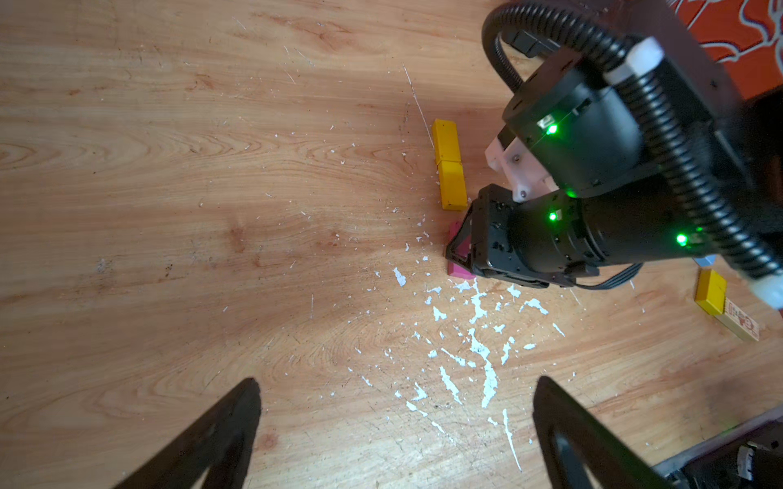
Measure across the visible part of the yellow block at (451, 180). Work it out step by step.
Physical size ≈ 6.2 cm
Edges: (450, 161), (455, 210)
Apparent size = √((455 − 450)² + (210 − 161)²) = 49 px
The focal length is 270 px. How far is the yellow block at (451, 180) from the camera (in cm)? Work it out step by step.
Depth = focal length × physical size / apparent size = 270 × 6.2 / 49 = 34.2 cm
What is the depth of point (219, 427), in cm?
7.5
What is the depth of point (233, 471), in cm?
8.2
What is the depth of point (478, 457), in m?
0.26
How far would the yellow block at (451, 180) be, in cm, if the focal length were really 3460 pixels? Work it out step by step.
Depth = focal length × physical size / apparent size = 3460 × 6.2 / 49 = 437.8 cm
